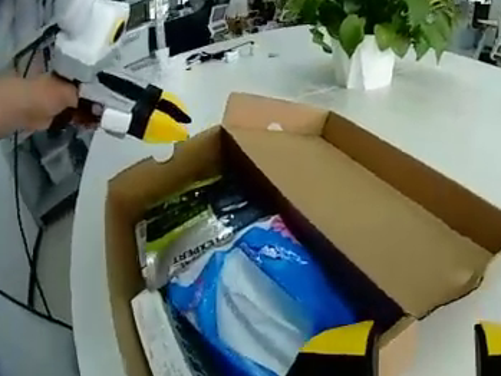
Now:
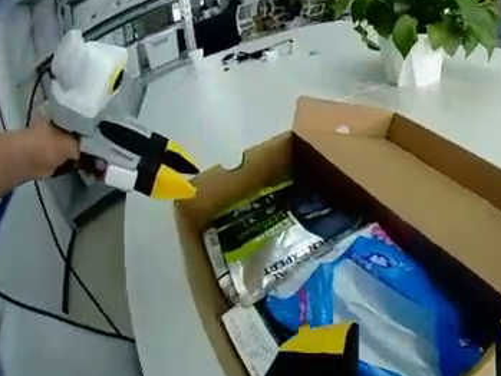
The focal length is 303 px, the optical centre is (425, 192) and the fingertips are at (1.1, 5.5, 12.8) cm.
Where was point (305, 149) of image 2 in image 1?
[230, 144]
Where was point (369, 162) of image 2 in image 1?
[293, 159]
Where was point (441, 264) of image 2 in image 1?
[333, 260]
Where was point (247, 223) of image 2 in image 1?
[172, 214]
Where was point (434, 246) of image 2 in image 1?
[325, 238]
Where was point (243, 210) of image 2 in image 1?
[172, 202]
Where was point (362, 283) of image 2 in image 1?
[247, 273]
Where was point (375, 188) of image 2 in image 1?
[283, 181]
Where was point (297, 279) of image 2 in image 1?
[196, 267]
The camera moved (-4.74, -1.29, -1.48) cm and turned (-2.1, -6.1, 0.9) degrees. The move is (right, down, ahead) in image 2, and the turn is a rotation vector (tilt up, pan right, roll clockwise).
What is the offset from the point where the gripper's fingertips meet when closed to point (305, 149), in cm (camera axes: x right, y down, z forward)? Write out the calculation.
Same point in image 1: (230, 144)
Lens distortion: too large to triangulate
Depth ≈ 29.7 cm
Right of the camera ≈ -12.5 cm
Down from the camera ≈ -4.5 cm
From the fingertips = (right, down, depth) - fingertips = (-12.5, -4.5, 29.7) - (1.1, 5.5, 12.8) = (-13.6, -10.0, 16.9) cm
Between the fingers? no
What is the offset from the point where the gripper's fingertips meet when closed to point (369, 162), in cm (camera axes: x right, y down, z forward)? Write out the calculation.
Same point in image 1: (293, 159)
Lens distortion: too large to triangulate
Depth ≈ 30.0 cm
Right of the camera = (x - centre x) × depth / focal length = (369 - 425) × 30.0 / 303 = -5.5 cm
Down from the camera = (y - centre y) × depth / focal length = (162 - 192) × 30.0 / 303 = -3.0 cm
From the fingertips = (right, down, depth) - fingertips = (-5.5, -3.0, 30.0) - (1.1, 5.5, 12.8) = (-6.6, -8.5, 17.2) cm
Between the fingers? no
